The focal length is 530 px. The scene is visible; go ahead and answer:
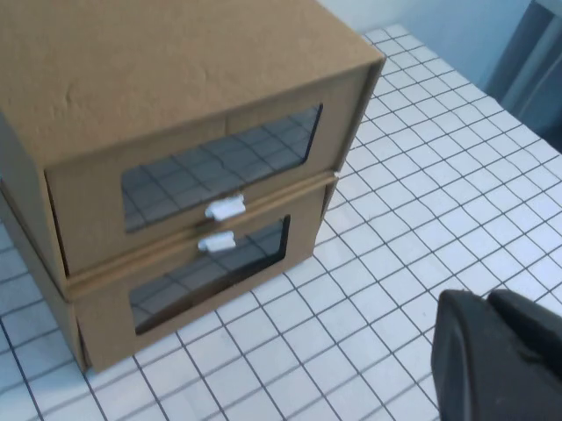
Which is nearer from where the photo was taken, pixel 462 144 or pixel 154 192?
pixel 154 192

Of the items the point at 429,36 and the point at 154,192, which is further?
the point at 429,36

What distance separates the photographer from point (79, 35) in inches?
14.55

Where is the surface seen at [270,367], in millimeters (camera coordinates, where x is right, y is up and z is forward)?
(-12, -154, 545)

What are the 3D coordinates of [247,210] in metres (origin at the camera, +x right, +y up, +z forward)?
(-0.032, 0.005, 0.482)

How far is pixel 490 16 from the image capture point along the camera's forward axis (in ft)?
3.885

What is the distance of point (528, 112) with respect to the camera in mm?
1413

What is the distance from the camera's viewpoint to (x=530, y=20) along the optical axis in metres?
1.268

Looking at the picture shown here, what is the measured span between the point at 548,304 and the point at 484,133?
12.03 inches

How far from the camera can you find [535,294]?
654 mm

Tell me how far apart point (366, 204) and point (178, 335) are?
302 mm

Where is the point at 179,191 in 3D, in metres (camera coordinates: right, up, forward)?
(-0.079, 0.019, 0.410)

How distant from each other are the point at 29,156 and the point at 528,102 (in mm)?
1354

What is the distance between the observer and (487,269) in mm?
667

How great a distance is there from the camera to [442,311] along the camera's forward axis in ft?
0.365

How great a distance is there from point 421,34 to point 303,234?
0.693 m

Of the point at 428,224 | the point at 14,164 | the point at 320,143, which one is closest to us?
the point at 14,164

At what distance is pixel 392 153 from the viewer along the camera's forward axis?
782mm

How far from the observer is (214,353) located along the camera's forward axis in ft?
1.787

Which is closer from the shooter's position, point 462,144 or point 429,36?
point 462,144

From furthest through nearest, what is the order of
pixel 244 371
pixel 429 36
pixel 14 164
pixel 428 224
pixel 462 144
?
pixel 429 36 → pixel 462 144 → pixel 428 224 → pixel 244 371 → pixel 14 164

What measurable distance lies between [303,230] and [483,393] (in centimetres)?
49.5

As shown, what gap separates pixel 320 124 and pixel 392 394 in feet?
0.951
